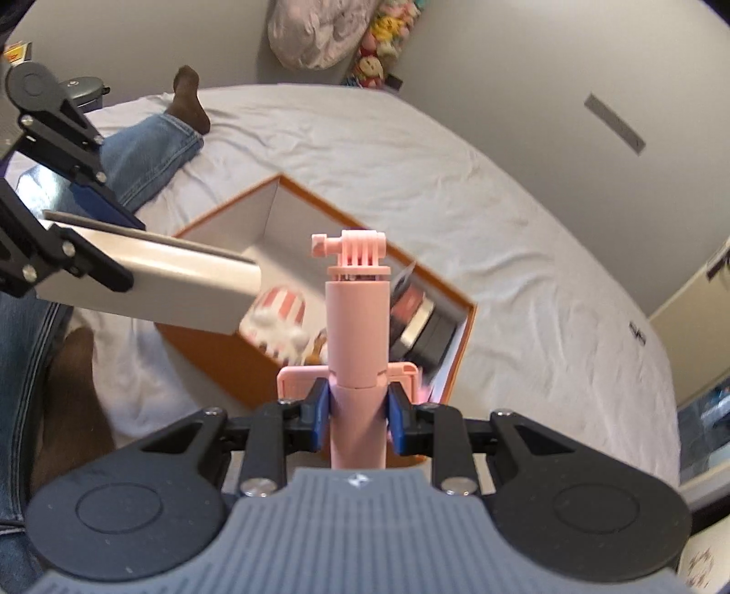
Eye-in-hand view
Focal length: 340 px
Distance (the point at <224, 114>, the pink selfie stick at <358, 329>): 0.78m
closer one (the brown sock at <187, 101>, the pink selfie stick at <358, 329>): the pink selfie stick
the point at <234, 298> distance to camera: 0.19m
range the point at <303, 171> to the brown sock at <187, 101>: 0.30m
